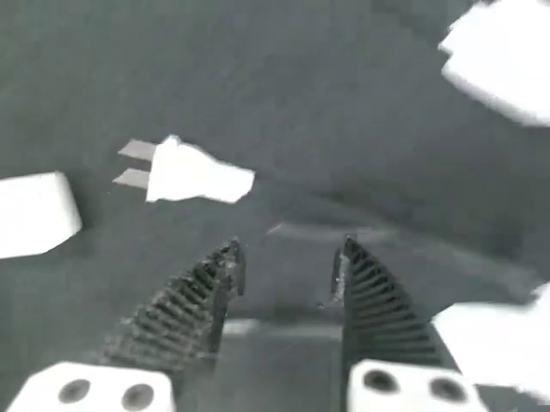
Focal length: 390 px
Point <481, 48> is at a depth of 15.7 centimetres.
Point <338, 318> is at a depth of 19.1 centimetres.
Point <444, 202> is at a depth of 17.9 centimetres.
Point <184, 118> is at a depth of 17.0 centimetres.
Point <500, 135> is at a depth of 17.3 centimetres.
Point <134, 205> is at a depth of 17.9 centimetres.
